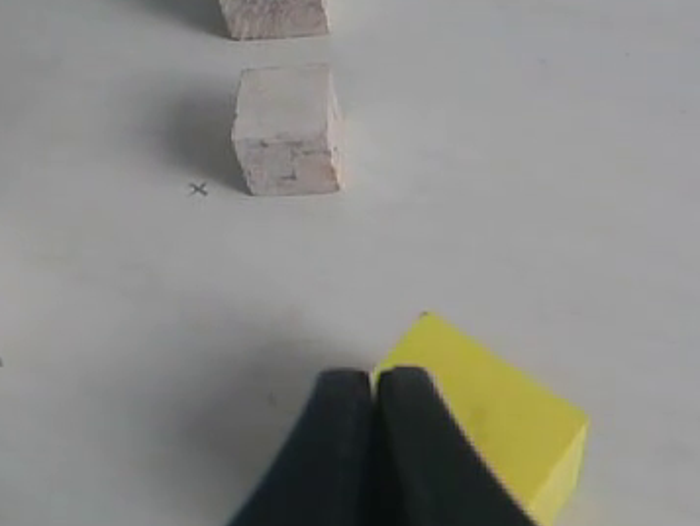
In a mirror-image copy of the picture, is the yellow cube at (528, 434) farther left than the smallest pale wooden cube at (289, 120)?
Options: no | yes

yes

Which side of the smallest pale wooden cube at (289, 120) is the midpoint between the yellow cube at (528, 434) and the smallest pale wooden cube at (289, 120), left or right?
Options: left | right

right

